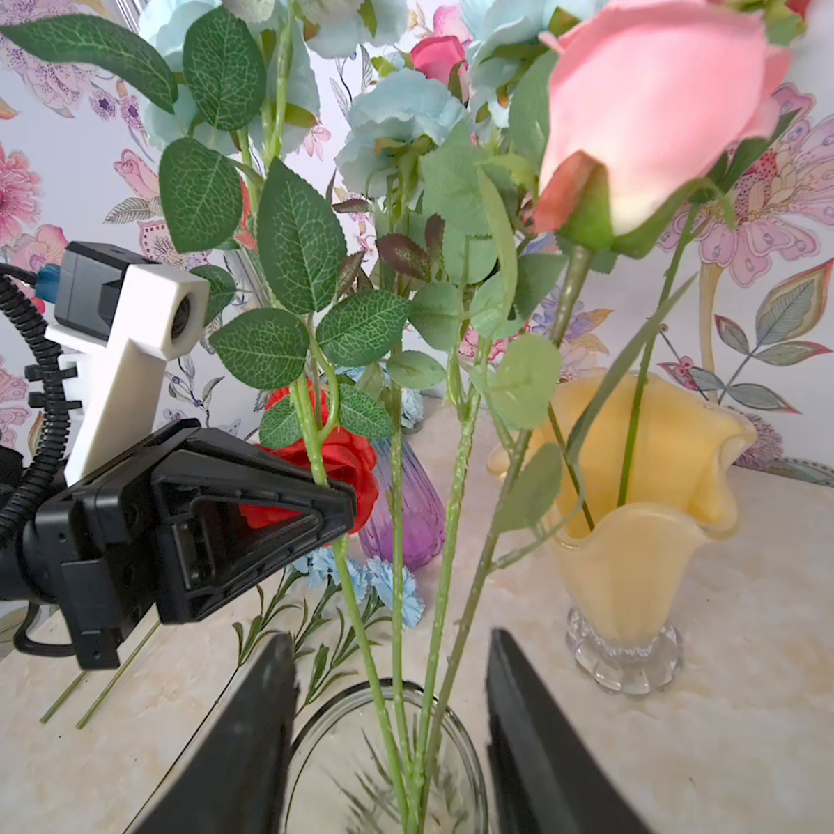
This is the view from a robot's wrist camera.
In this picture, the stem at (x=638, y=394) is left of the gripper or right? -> Right
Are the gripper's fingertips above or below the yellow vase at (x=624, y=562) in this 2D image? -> Below
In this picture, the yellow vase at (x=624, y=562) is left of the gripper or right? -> Right
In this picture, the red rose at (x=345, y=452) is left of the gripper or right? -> Left
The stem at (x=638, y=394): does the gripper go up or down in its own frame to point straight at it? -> Down
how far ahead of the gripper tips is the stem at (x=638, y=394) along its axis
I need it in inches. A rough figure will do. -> 9 inches
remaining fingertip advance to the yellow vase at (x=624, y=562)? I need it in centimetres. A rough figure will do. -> 15 centimetres
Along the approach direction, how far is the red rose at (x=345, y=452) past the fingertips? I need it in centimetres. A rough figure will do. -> 13 centimetres
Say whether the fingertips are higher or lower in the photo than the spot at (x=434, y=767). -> Higher
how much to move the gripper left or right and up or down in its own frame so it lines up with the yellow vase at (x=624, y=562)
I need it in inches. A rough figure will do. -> Right: 5 inches, down: 5 inches
